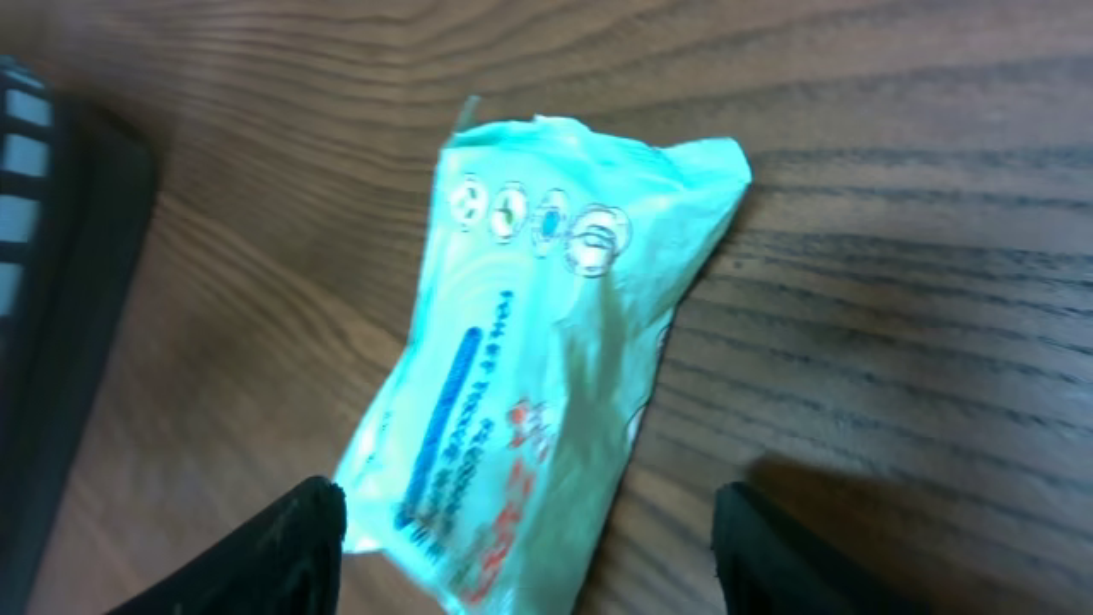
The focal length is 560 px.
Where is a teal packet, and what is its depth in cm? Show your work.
Position in the image: (578, 216)
Endpoints: (422, 583), (607, 136)
Size in pixels = √((607 − 422)² + (583 − 136)²) = 484 px
Physical size ≈ 10.4 cm
Distance = focal length × physical size ÷ size in pixels = 560 × 10.4 ÷ 484 = 12.0 cm
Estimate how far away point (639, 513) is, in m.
0.123
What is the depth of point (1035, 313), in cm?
9.0
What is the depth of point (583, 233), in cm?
10.9
